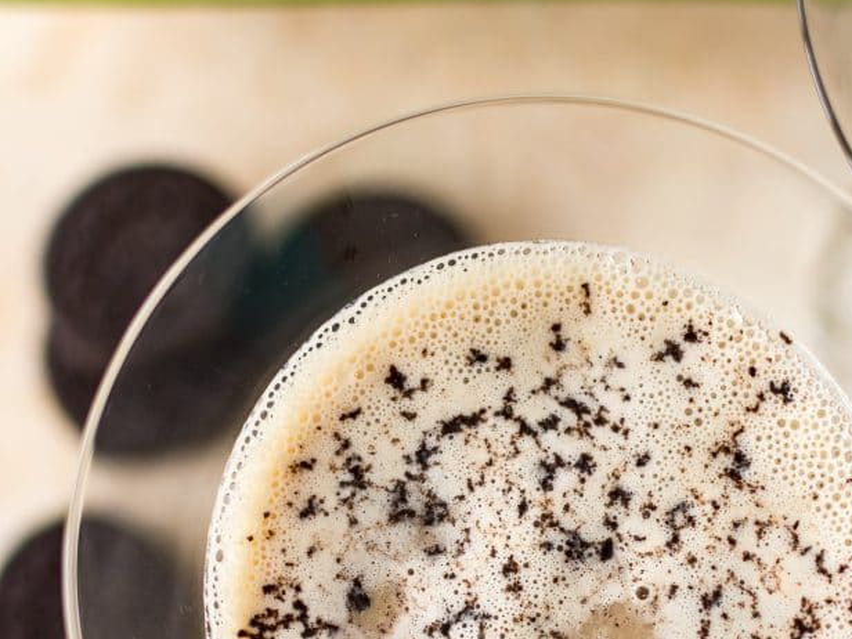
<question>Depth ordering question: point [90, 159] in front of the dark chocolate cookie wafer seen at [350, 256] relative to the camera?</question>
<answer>No.</answer>
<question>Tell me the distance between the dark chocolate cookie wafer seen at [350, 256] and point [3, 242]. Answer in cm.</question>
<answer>14.3 cm.</answer>
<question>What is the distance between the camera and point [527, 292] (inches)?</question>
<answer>18.5 in.</answer>
